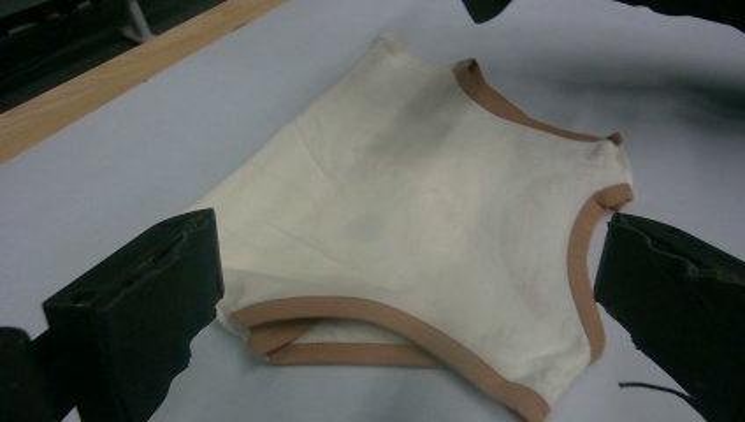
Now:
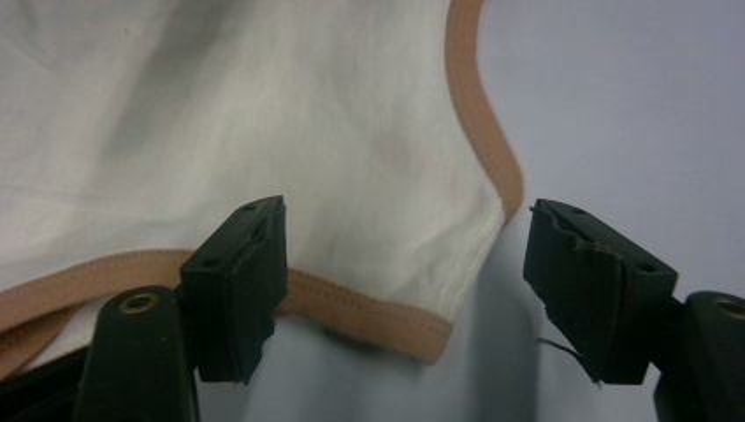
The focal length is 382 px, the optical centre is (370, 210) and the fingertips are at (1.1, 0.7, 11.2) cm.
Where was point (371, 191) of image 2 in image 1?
[512, 314]
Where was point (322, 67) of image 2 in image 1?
[494, 231]
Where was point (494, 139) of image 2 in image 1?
[591, 310]
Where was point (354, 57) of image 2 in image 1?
[514, 231]
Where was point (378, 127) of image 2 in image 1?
[522, 279]
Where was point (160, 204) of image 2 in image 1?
[383, 277]
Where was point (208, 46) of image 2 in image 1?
[421, 194]
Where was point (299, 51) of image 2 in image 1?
[480, 216]
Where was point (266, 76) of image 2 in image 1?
[457, 223]
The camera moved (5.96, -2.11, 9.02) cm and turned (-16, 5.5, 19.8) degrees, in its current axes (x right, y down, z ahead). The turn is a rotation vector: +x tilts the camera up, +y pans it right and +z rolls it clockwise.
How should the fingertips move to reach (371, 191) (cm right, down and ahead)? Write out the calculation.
Match in image 1: (512, 314)
Lens distortion: small
Corrected for the turn = (512, 314) rotated by (16, -5.5, -19.8) degrees = (477, 160)
Shift in x = 477 - 371 = 106 px
Pixels from centre = 477 - 370 = 107 px
Depth = (focal length * move right - pixels from centre * move ahead) / shift = (382 * 5.96 - 107 * 9.02) / 106 = (2276.72 - 965.14) / 106 = 1311.58 / 106 = 12.4 cm
Right of the camera = (x - centre x) * depth / focal length = (371 - 370) * 12.4 / 382 = 0.0 cm
Down from the camera = (y - centre y) * depth / focal length = (191 - 210) * 12.4 / 382 = -0.6 cm
Offset = (right, down, depth) - fingertips = (0.0, -0.6, 12.4) - (1.1, 0.7, 11.2) = (-1.1, -1.3, 1.2) cm
Would the fingertips close on that exact spot? no
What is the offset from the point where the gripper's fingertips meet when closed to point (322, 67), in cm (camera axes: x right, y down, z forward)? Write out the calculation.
Match in image 1: (494, 231)
Lens distortion: small
Corrected for the turn = (494, 231) rotated by (16, -5.5, -19.8) degrees = (440, 88)
Shift in x = 440 - 322 = 118 px
Pixels from centre = 440 - 370 = 70 px
Depth = (focal length * move right - pixels from centre * move ahead) / shift = (382 * 5.96 - 70 * 9.02) / 118 = (2276.72 - 631.4) / 118 = 1645.32 / 118 = 13.9 cm
Right of the camera = (x - centre x) * depth / focal length = (322 - 370) * 13.9 / 382 = -1.7 cm
Down from the camera = (y - centre y) * depth / focal length = (67 - 210) * 13.9 / 382 = -5.2 cm
Offset = (right, down, depth) - fingertips = (-1.7, -5.2, 13.9) - (1.1, 0.7, 11.2) = (-2.8, -5.9, 2.7) cm
Would the fingertips close on that exact spot? no
